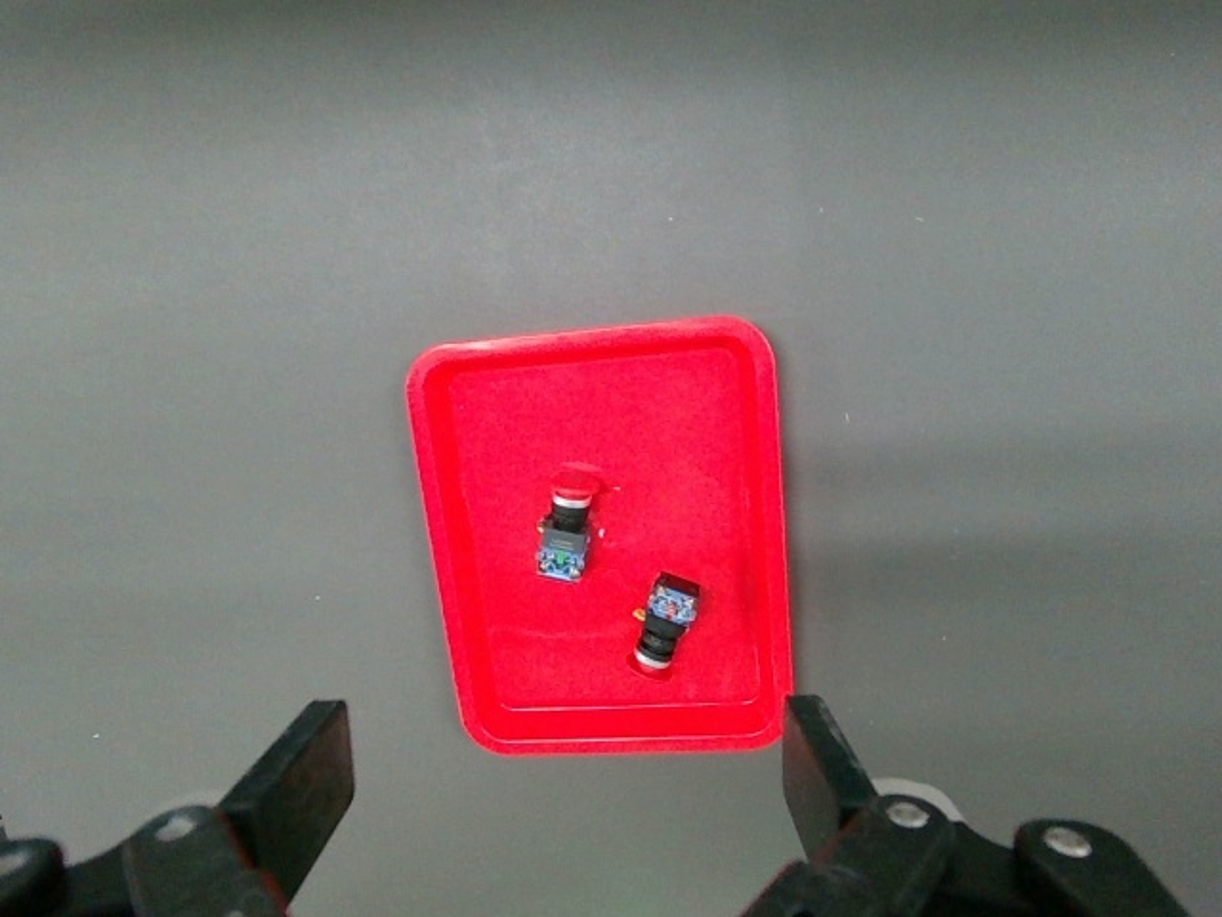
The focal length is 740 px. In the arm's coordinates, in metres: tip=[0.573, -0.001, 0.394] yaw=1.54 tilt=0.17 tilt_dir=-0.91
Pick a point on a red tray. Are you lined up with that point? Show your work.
Red tray: pixel (663, 409)
Spot straight below the gripper: (673, 445)
Error right in the picture ≈ -0.008 m
Error up in the picture ≈ 0.026 m
Picture right, in the arm's axes = (cos(yaw), sin(yaw)) = (cos(1.54), sin(1.54)) = (0.031, 1.000)
Picture up, in the arm's axes = (-sin(yaw), cos(yaw)) = (-1.000, 0.031)
Move = error right * picture right + error up * picture up = -0.008 * (0.031, 1.000) + 0.026 * (-1.000, 0.031) = (-0.026, -0.007) m
New position = tip + move = (0.573, -0.001) + (-0.026, -0.007) = (0.547, -0.008) m
Distance to move = sqrt((-0.026)^2 + (-0.007)^2) = 0.027 m
Lined up (within 0.02 m)? 0.027 >= 0.02, so no
